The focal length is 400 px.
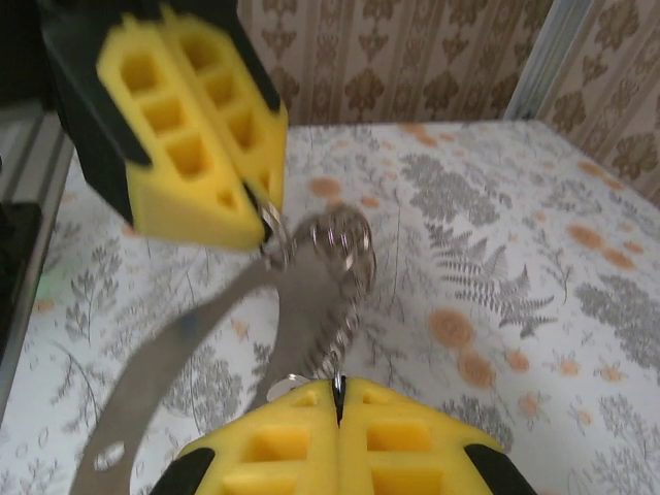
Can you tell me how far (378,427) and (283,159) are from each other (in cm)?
8.0

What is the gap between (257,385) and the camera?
0.283 metres

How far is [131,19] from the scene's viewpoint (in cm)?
10.4

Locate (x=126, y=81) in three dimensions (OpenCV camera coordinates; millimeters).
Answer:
(-53, -43, 103)

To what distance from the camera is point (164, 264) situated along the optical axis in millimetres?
353

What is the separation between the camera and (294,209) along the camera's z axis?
430 millimetres

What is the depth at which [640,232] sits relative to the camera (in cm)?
48.1

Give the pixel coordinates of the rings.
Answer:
(335, 240)

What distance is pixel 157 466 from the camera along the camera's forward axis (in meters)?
0.238

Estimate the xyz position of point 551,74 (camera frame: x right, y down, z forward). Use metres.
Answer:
(0.382, -0.302, 0.697)

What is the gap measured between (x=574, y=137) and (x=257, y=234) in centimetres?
73.4

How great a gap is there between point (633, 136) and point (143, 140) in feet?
2.312

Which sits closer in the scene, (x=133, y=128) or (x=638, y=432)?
(x=133, y=128)

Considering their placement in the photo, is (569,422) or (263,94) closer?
(263,94)

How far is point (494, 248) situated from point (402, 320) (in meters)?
0.153

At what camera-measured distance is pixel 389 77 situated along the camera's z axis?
0.644m

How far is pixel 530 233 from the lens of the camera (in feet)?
1.482

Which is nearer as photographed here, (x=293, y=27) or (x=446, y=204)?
(x=446, y=204)
